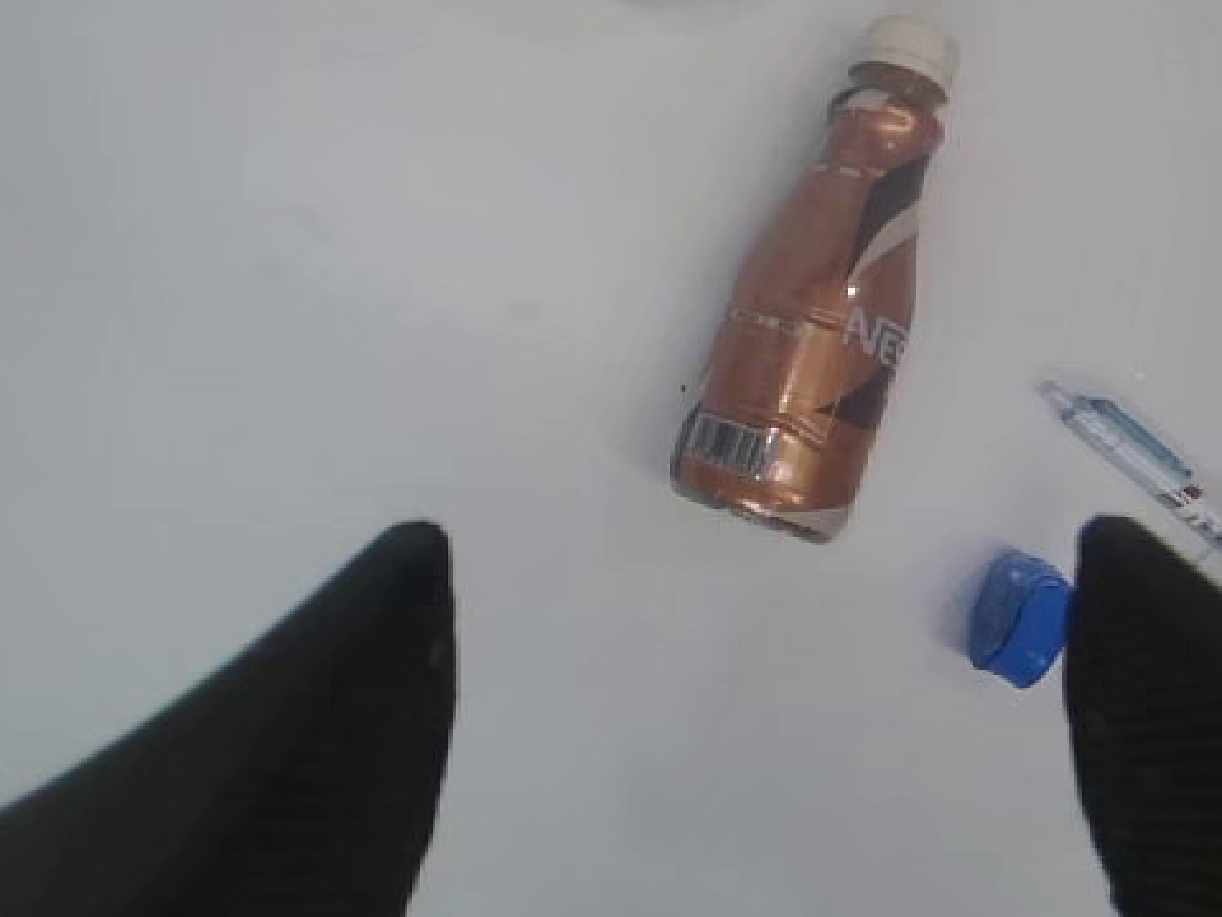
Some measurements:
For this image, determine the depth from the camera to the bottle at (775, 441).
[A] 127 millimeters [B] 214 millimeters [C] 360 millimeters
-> C
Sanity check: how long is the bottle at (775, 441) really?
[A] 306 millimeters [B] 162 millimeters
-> B
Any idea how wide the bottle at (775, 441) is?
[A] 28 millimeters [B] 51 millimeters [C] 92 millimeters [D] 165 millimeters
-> B
